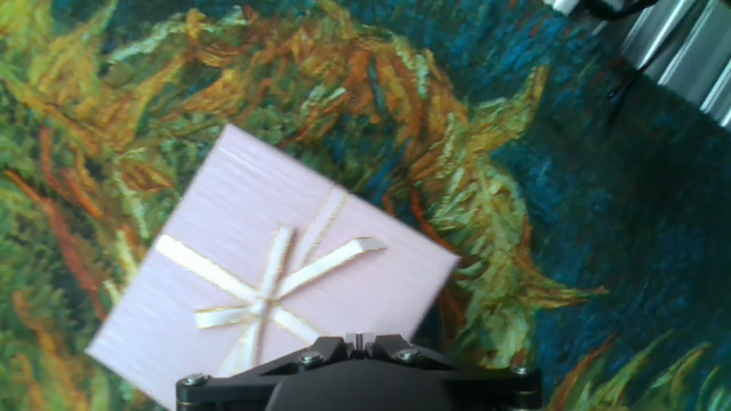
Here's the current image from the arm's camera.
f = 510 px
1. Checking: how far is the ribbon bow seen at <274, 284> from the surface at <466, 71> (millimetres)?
209 millimeters
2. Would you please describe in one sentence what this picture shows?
A pale pink gift box tied with a cream ribbon lies on a surface with a painterly pattern of green, orange, yellow and dark blue, with part of a black gripper visible at the bottom edge.
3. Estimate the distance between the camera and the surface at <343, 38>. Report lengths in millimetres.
Looks like 368 millimeters.
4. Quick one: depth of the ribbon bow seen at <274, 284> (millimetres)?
About 284 millimeters.
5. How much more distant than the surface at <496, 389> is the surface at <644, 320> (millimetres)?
About 277 millimeters.
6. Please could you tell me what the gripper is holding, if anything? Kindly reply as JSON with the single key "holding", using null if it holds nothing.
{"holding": null}
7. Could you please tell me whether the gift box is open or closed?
Closed
